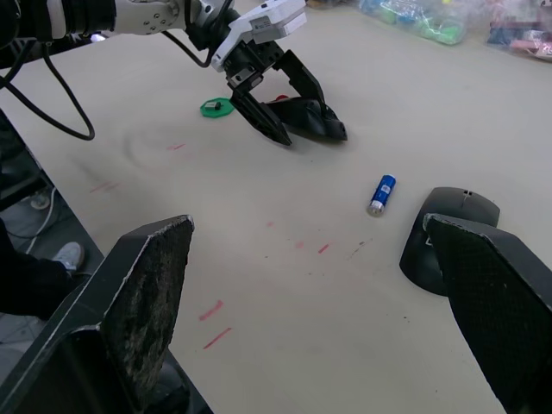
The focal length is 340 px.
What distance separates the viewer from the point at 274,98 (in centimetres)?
46.5

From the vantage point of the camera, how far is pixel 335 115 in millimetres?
375

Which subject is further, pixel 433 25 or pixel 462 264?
pixel 433 25

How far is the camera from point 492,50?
1.688 feet

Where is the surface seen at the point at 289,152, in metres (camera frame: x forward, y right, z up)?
(0.367, 0.017, 0.056)

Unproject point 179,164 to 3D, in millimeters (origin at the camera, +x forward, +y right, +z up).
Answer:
(371, -103, 43)

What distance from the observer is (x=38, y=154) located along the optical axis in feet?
1.36

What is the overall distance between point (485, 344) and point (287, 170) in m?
0.28

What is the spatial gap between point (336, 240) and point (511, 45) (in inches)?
19.78

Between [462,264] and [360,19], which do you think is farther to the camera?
[360,19]

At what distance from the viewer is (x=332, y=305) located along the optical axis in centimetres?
23.4

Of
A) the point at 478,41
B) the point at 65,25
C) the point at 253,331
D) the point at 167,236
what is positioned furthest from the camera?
the point at 478,41

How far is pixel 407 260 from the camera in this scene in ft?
0.81

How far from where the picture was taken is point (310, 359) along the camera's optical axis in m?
0.21

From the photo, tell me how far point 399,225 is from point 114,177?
0.976 feet

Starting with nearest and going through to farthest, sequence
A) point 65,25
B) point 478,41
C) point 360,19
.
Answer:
1. point 65,25
2. point 478,41
3. point 360,19

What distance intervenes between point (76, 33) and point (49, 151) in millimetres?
182

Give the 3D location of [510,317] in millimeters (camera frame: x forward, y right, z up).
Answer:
(66, 47, -23)

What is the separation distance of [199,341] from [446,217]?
0.18 metres

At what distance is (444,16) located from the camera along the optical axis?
58.0cm

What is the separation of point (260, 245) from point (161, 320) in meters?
0.20

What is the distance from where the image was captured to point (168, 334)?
0.256 ft

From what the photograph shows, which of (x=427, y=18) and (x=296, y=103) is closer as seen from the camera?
(x=296, y=103)
